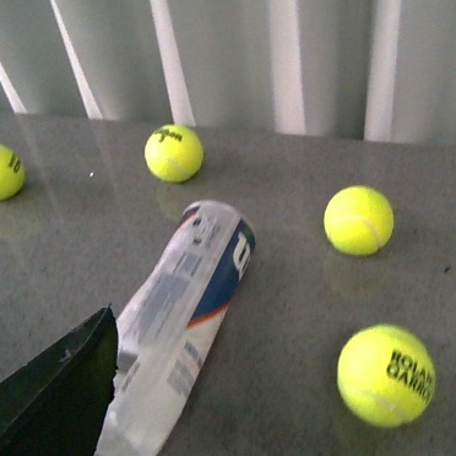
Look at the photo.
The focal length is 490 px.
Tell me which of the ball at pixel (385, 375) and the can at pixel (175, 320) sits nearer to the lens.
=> Closer: the ball
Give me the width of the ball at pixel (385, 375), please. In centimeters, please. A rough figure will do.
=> Just about 7 cm.
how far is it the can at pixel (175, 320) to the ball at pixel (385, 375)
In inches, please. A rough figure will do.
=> That's roughly 6 in.
